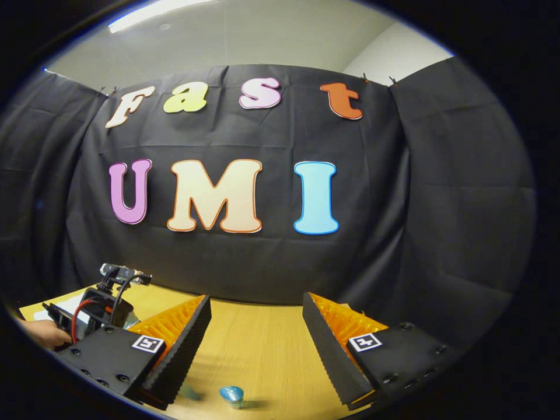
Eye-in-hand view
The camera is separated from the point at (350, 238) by 677 millimeters.
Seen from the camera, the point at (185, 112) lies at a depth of 650 millimeters.
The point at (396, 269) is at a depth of 697 millimeters.
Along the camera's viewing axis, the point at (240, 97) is 688 millimeters out.
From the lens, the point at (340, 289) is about 706 millimeters away.
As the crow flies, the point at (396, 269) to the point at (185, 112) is 1251 millimeters.
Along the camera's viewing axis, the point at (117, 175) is 577 millimeters out.
